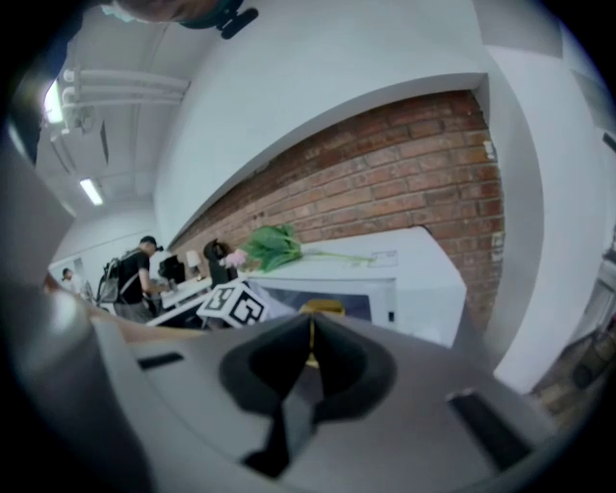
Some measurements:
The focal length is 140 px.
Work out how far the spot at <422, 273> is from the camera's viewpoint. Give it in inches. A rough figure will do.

6 inches

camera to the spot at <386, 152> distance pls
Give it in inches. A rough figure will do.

16 inches

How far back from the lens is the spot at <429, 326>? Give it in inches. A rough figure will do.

5 inches

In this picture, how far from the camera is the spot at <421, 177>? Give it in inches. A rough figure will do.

15 inches

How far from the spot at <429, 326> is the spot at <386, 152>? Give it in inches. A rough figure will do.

20 inches

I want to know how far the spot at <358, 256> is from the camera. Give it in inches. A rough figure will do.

11 inches

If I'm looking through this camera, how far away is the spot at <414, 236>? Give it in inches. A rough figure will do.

12 inches

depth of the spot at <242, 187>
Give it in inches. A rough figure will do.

32 inches

